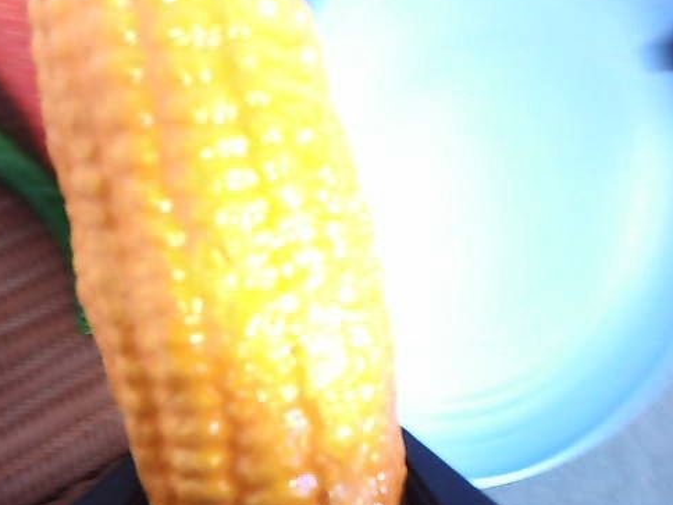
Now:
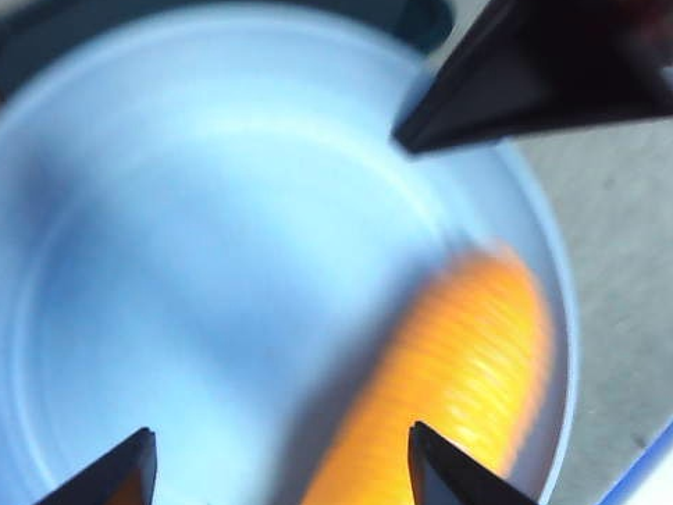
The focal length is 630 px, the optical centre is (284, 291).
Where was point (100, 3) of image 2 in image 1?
hidden
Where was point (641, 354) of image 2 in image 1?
out of view
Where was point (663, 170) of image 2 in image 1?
out of view
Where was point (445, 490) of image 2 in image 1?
on the gripper
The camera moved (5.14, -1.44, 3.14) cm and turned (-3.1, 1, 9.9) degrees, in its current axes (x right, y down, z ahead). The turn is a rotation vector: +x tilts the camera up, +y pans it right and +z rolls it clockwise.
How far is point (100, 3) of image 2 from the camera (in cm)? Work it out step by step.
In image 1: hidden, so can't triangulate
Estimated depth: about 38.4 cm
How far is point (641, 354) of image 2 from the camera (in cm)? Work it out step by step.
In image 1: out of view, so can't triangulate
Estimated depth: about 38.9 cm
